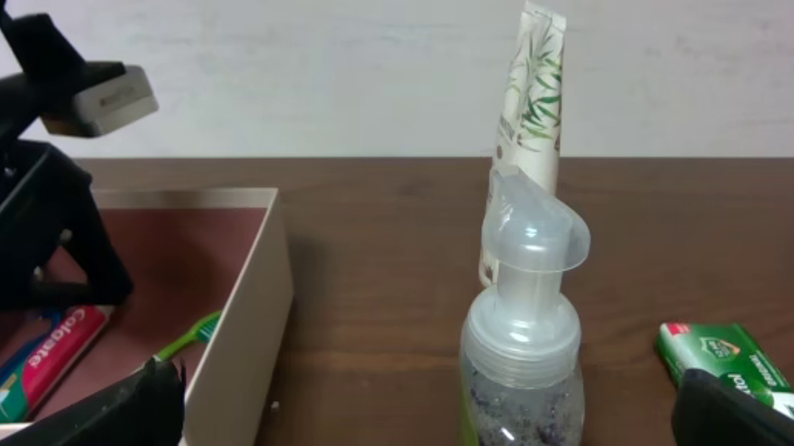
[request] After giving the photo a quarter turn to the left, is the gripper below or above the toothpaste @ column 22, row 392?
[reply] above
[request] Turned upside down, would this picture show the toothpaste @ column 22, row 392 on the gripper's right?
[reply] yes
